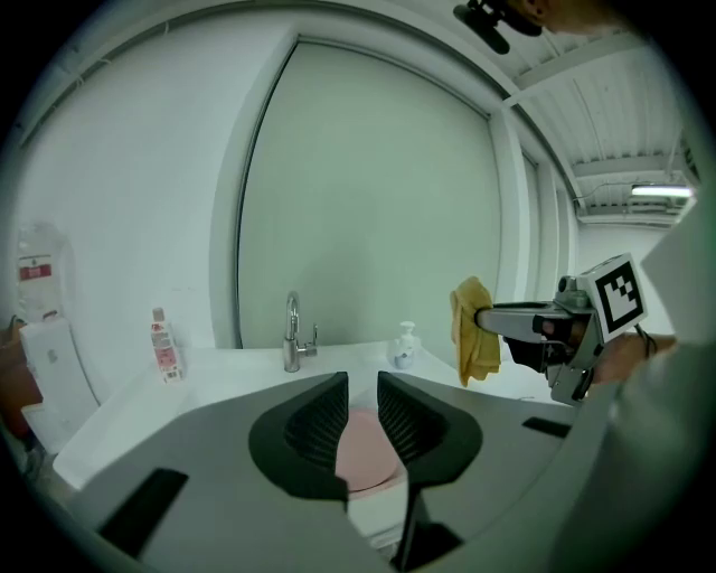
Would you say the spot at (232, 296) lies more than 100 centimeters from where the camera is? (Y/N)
N
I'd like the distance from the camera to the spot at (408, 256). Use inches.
30.9 inches.
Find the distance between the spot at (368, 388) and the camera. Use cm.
50.3 centimeters or so.
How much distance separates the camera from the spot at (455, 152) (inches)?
Close to 31.7 inches.
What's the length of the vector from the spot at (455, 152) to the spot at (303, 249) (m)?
Around 1.084 meters, point to point.
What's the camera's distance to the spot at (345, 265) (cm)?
It's roughly 69.6 centimeters from the lens.
